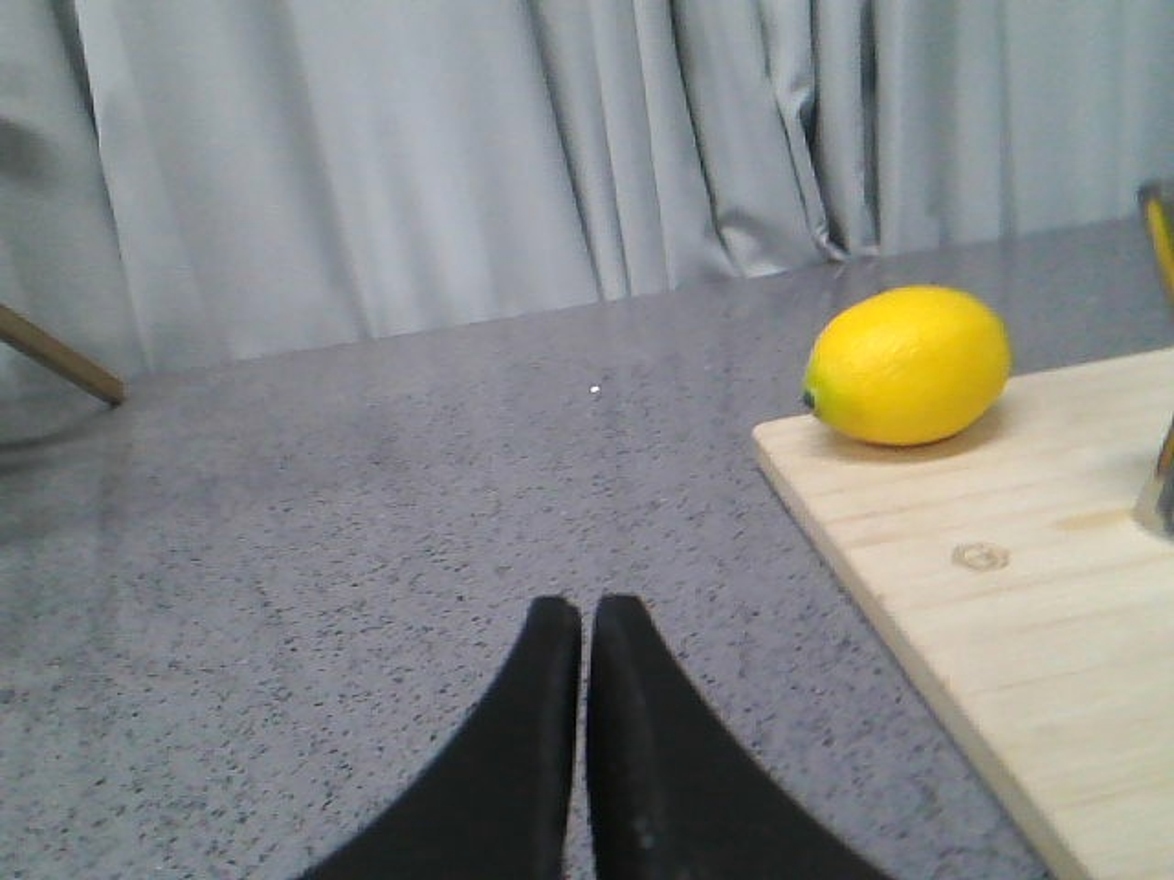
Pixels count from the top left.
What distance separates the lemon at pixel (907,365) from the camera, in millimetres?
Approx. 353 millimetres
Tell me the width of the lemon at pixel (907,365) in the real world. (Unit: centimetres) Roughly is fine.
Approx. 8 centimetres
